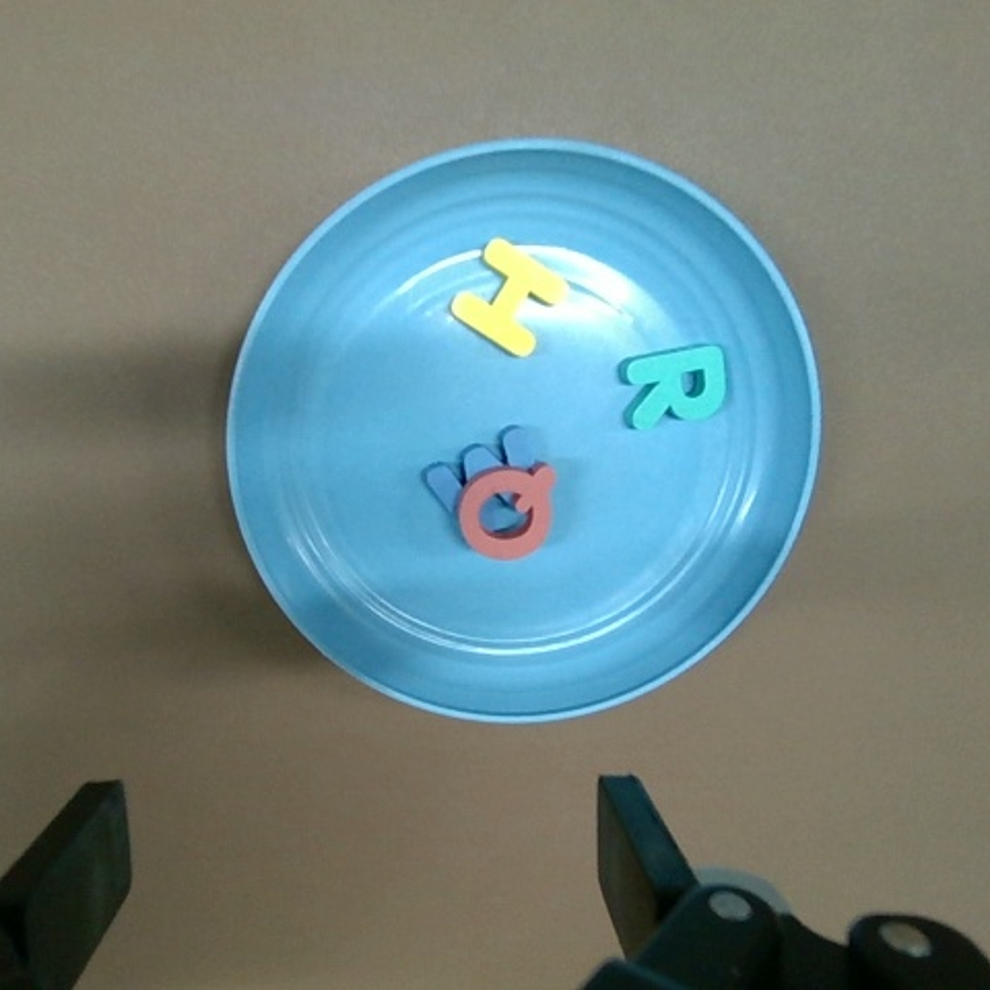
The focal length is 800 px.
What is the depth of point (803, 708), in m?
0.319
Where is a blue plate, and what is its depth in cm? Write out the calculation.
Pixel: (364, 386)
Edge pixels: (227, 431), (817, 431)
Span in pixels = 817 - 227 = 590 px
Actual span ≈ 19.6 cm
Depth = focal length * actual span / span in pixels = 800 * 19.6 / 590 = 26.6 cm
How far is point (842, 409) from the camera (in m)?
0.289
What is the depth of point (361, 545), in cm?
29.2
